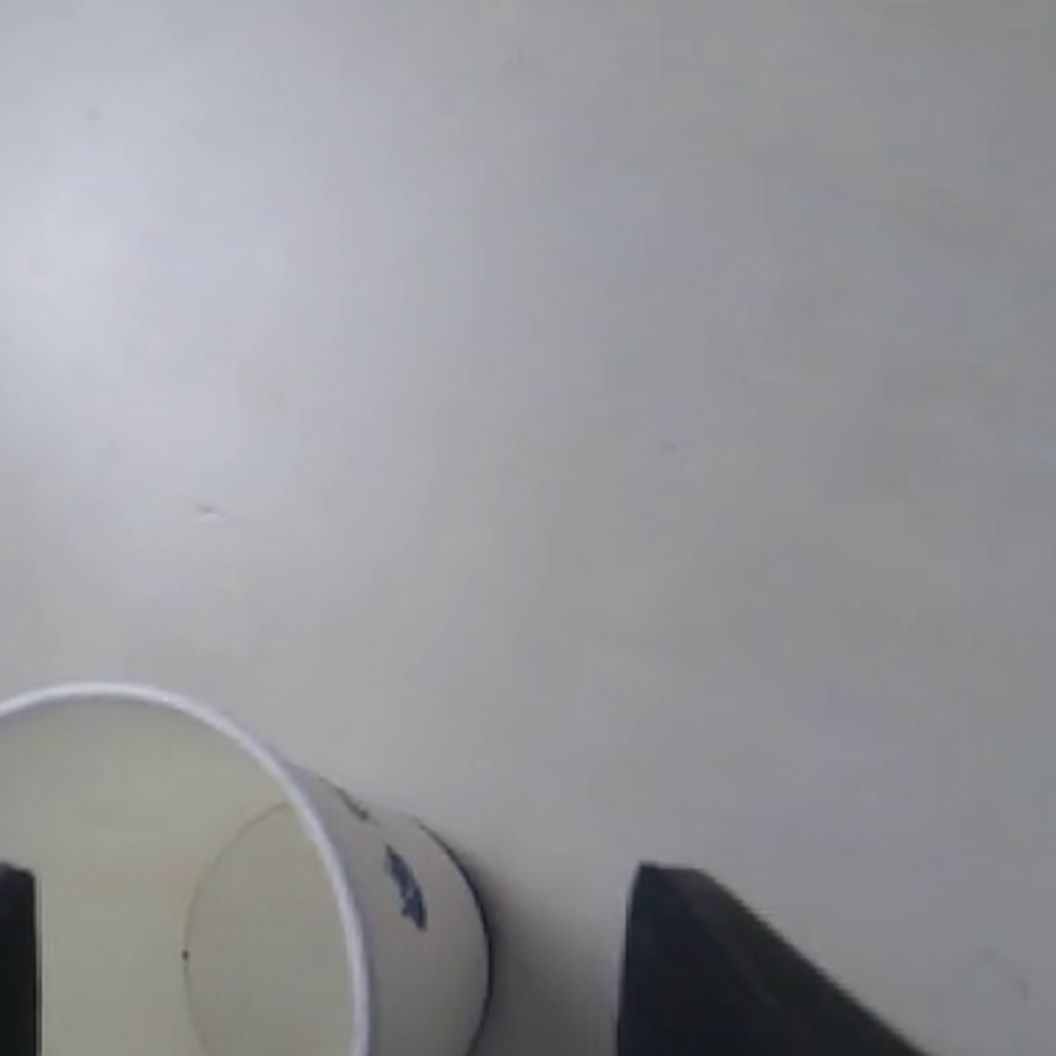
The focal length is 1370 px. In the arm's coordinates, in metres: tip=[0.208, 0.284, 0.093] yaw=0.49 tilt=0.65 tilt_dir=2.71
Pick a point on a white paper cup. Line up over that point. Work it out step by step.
White paper cup: at (269, 948)
Going straight down, the gripper lands at: (606, 897)
Offset right in the picture ≈ -0.055 m
Offset up in the picture ≈ -0.010 m
Picture right, in the arm's axes = (cos(yaw), sin(yaw)) = (cos(0.49), sin(0.49)) = (0.882, 0.471)
Picture up, in the arm's axes = (-sin(yaw), cos(yaw)) = (-0.471, 0.882)
Move = offset right * picture right + offset up * picture up = -0.055 * (0.882, 0.471) + (-0.010) * (-0.471, 0.882) = (-0.044, -0.035) m
Target = tip + move = (0.208, 0.284) + (-0.044, -0.035) = (0.164, 0.249) m
Length of the move = sqrt((-0.044)^2 + (-0.035)^2) = 0.056 m
Lined up already (within 0.02 m)? 0.056 >= 0.02, so no
